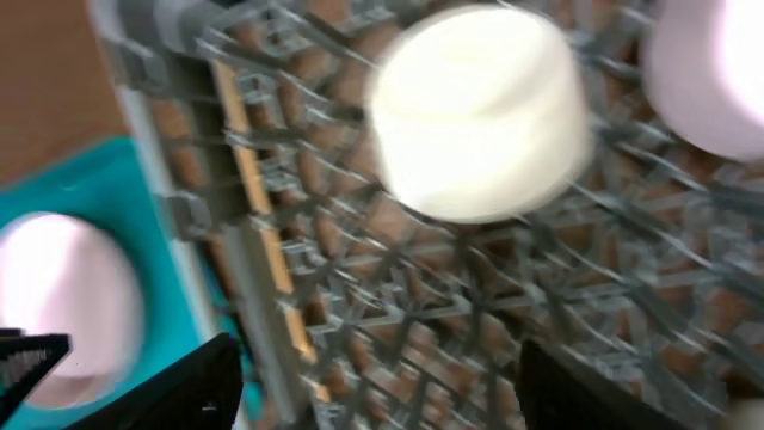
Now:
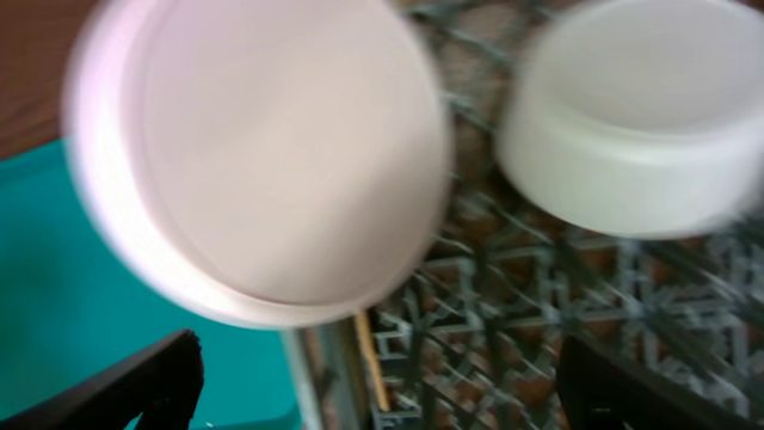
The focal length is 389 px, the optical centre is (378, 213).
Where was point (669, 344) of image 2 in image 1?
[574, 328]
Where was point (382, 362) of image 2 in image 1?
[319, 355]
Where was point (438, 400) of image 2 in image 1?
[373, 390]
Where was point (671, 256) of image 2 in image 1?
[565, 243]
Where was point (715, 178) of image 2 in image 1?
[507, 166]
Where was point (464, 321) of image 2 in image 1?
[388, 314]
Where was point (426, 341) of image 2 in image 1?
[356, 334]
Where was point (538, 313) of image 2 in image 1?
[453, 304]
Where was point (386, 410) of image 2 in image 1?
[326, 400]
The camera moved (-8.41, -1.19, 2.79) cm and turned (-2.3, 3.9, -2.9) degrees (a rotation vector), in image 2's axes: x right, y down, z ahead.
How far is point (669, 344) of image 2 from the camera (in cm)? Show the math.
Same point in image 1: (574, 328)
Lens distortion: small
With the camera's turn undone = (574, 328) rotated by (2.3, -3.9, 2.9) degrees = (535, 317)
Disparity in x = 535 − 669 = -134 px
Pixels from centre = 535 − 378 = 157 px
Depth = (focal length × move right − pixels from centre × move ahead) ÷ disparity = (389 × (-8.41) − 157 × 2.79) ÷ (-134) = (-3271.49 − 438.03) ÷ (-134) = -3709.52 ÷ (-134) = 27.7 cm
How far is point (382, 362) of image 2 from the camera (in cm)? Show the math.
Same point in image 1: (319, 355)
Lens distortion: small
With the camera's turn undone = (319, 355) rotated by (2.3, -3.9, 2.9) degrees = (286, 335)
Disparity in x = 286 − 382 = -96 px
Pixels from centre = 286 − 378 = -92 px
Depth = (focal length × move right − pixels from centre × move ahead) ÷ disparity = (389 × (-8.41) − (-92) × 2.79) ÷ (-96) = (-3271.49 − (-256.68)) ÷ (-96) = -3014.81 ÷ (-96) = 31.4 cm
